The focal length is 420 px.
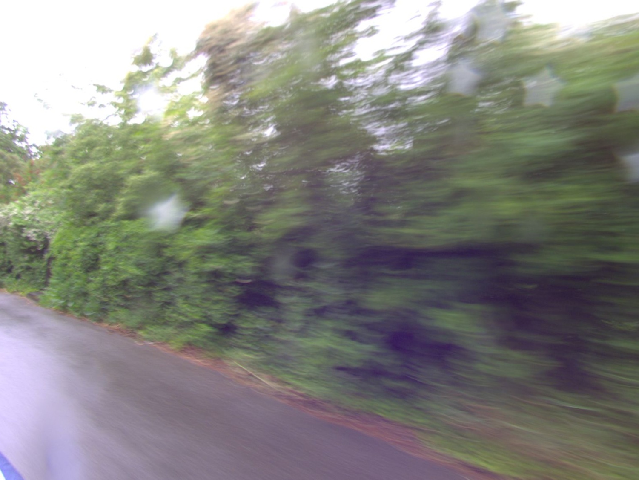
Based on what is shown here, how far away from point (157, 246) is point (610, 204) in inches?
245

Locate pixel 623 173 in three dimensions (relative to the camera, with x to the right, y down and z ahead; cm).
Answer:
(169, -36, 235)

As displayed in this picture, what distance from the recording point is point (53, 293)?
34.7ft

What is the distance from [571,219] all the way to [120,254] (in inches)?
281

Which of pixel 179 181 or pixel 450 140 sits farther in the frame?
pixel 179 181

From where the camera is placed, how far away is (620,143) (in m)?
2.31

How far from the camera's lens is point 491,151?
2.61 metres

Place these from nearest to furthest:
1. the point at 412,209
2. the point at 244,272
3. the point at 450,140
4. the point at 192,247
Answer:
the point at 450,140 < the point at 412,209 < the point at 244,272 < the point at 192,247

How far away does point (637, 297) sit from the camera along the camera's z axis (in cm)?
269

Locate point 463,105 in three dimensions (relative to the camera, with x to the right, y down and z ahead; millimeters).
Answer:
(865, -785, 2535)

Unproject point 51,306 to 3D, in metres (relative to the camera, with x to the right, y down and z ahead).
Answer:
(-6.22, 1.49, 9.92)

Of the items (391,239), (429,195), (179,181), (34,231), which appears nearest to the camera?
(429,195)

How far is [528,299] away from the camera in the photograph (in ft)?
10.9

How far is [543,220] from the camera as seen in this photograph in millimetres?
2255

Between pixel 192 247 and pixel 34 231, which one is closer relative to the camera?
pixel 192 247

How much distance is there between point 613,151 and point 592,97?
1.24ft

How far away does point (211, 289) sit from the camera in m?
5.65

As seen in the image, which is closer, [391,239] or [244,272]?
[391,239]

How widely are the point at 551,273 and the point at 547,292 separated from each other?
1.10ft

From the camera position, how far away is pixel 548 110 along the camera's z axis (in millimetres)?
2797

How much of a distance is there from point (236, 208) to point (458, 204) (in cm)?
350

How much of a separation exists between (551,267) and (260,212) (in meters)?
3.69

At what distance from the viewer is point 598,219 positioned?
2.31m
